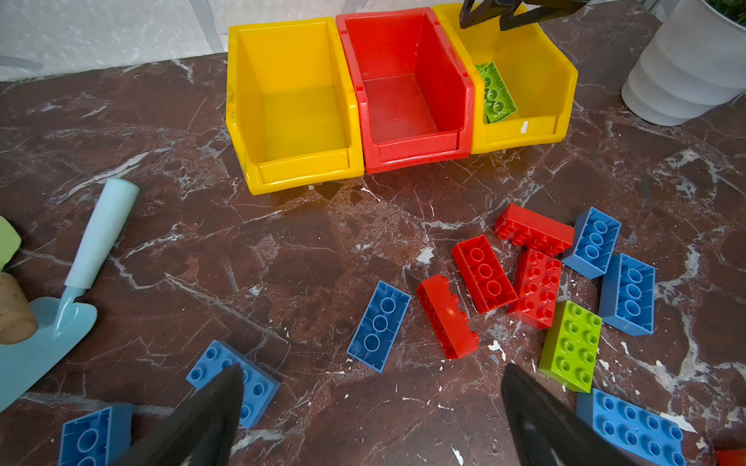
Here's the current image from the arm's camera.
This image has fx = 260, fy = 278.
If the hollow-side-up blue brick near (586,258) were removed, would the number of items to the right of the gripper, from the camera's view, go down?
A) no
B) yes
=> B
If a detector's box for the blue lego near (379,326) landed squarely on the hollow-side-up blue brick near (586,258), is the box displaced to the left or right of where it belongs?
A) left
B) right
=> B
